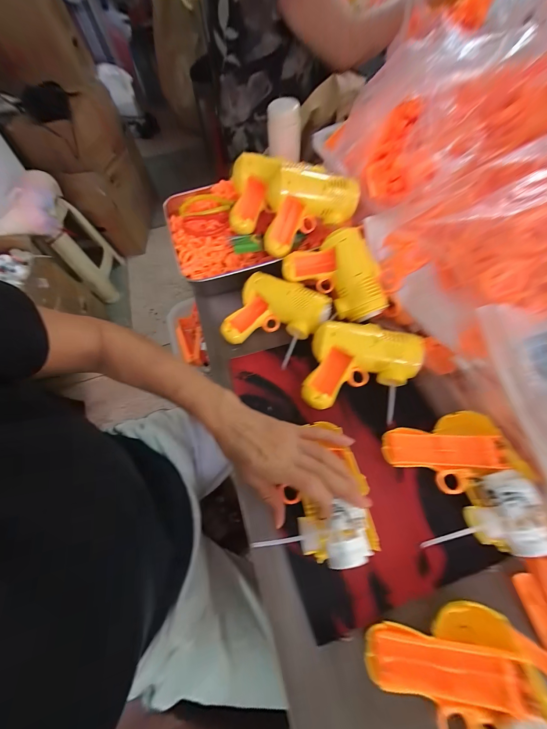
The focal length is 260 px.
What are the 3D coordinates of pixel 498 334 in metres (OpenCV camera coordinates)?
(0.245, -0.033, 0.287)

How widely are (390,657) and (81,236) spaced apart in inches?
71.18

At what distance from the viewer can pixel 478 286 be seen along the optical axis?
0.998ft

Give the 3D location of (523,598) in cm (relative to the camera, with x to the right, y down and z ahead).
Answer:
(23.7, 22.2, 25.0)

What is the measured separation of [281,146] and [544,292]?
19.35 inches

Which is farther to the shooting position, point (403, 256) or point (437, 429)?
point (403, 256)

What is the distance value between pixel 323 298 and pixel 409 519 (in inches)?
11.44

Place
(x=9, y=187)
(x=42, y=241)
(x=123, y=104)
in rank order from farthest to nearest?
(x=123, y=104) > (x=42, y=241) > (x=9, y=187)

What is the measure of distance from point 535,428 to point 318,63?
3.595 ft

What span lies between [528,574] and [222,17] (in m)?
1.320

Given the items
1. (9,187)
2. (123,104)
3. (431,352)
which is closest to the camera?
(431,352)

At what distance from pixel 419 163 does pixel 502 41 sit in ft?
0.503

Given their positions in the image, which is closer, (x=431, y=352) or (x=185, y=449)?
(x=431, y=352)

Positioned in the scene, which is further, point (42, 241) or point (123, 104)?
point (123, 104)

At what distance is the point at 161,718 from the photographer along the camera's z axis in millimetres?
344

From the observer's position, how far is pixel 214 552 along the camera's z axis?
0.417 meters

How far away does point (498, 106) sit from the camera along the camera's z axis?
361 millimetres

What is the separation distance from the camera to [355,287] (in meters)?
0.365

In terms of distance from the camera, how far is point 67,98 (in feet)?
3.753

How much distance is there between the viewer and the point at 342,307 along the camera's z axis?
38.3cm

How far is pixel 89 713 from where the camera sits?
21.3 centimetres

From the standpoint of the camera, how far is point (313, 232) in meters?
0.435

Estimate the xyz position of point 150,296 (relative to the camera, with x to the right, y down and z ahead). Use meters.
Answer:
(-0.694, -0.384, 1.482)
